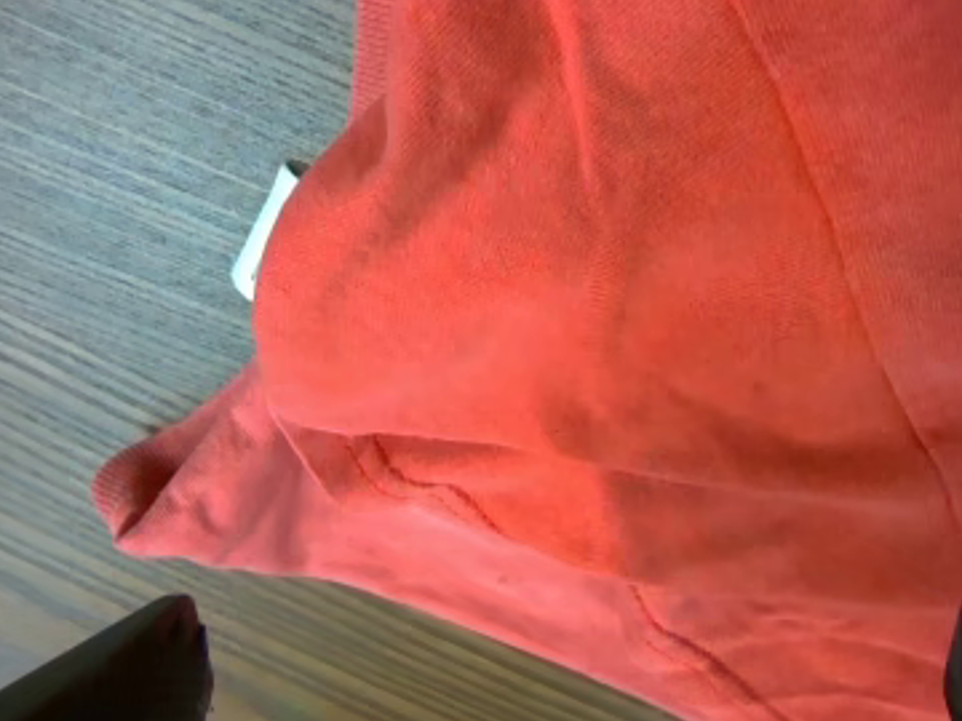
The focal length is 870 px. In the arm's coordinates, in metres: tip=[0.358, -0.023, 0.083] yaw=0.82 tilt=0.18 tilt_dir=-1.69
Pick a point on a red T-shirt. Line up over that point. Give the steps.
Red T-shirt: at (845, 289)
Where the gripper would land: (641, 296)
Offset right in the picture ≈ 0.036 m
Offset up in the picture ≈ 0.004 m
Picture right, in the arm's axes = (cos(yaw), sin(yaw)) = (cos(0.82), sin(0.82)) = (0.682, 0.731)
Picture up, in the arm's axes = (-sin(yaw), cos(yaw)) = (-0.731, 0.682)
Move = offset right × picture right + offset up × picture up = 0.036 × (0.682, 0.731) + 0.004 × (-0.731, 0.682) = (0.022, 0.029) m
New position = tip + move = (0.358, -0.023) + (0.022, 0.029) = (0.380, 0.006) m
Distance to move = √(0.022² + 0.029²) = 0.036 m
Lined up to begin with (within 0.02 m)? 0.036 ≥ 0.02, so no
